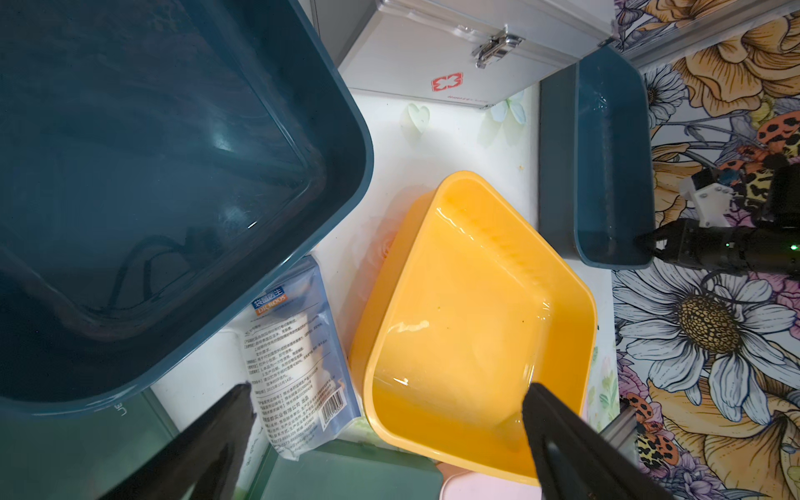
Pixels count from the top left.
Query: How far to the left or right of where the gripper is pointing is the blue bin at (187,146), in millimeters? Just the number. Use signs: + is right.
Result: -160
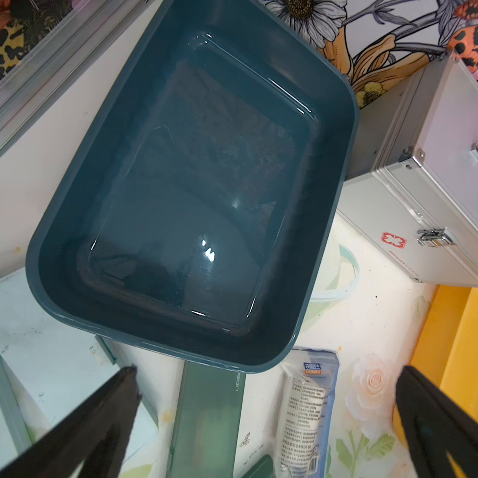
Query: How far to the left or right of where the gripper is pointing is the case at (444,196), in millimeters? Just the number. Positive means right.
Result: +180
